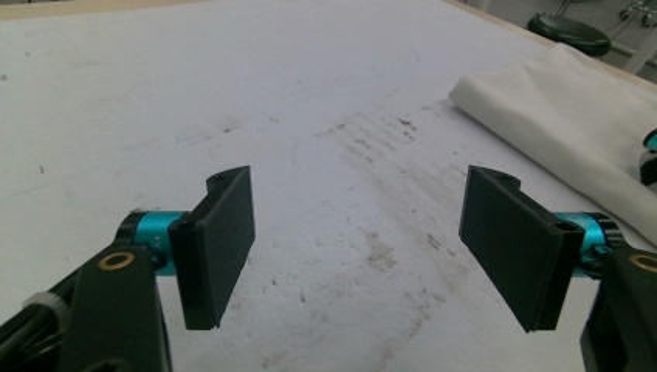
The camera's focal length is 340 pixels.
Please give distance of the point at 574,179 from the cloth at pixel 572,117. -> approx. 2.7 inches
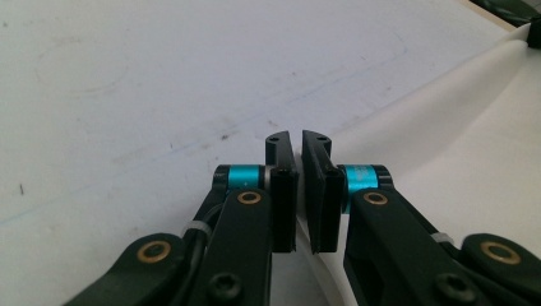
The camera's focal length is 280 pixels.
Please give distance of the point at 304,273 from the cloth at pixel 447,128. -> approx. 6.4 inches
